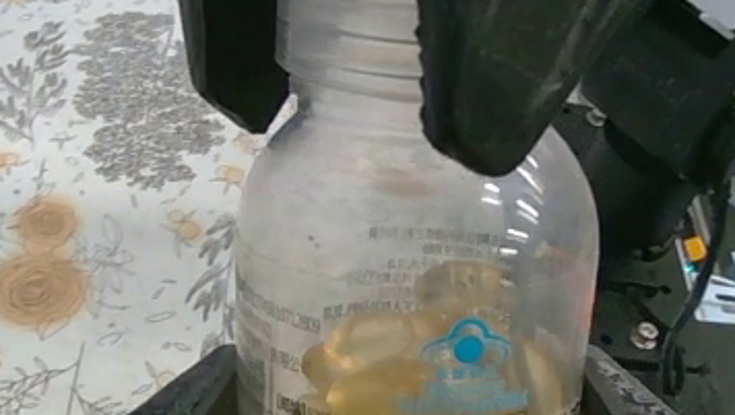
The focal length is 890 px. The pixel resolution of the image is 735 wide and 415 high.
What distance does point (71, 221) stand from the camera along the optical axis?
17.53 inches

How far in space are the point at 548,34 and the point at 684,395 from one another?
0.382m

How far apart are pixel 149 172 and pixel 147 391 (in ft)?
0.443

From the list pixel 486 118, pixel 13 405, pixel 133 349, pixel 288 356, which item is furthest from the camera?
pixel 133 349

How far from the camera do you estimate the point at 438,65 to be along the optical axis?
0.284 feet

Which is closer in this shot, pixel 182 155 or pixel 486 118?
pixel 486 118

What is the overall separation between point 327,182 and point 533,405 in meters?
0.039

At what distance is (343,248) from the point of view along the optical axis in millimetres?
105

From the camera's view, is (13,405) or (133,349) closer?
(13,405)

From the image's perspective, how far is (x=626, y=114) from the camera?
41.5cm

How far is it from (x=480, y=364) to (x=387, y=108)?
0.032m

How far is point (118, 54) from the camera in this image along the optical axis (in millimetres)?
541

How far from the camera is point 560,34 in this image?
0.300 feet

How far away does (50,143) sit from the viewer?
480 mm

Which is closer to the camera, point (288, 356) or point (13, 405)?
point (288, 356)

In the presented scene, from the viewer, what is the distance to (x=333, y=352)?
0.351 feet

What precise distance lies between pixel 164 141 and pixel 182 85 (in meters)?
0.051

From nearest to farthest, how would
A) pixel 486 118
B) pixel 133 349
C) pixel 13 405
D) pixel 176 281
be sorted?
1. pixel 486 118
2. pixel 13 405
3. pixel 133 349
4. pixel 176 281

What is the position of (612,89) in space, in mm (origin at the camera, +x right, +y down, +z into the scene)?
(116, -56, 418)

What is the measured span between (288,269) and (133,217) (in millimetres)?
361

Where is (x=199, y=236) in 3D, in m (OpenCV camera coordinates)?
(-0.084, 0.015, 0.453)

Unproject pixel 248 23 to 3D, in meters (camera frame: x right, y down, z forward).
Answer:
(-0.016, -0.025, 0.125)

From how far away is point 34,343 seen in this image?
0.393 meters
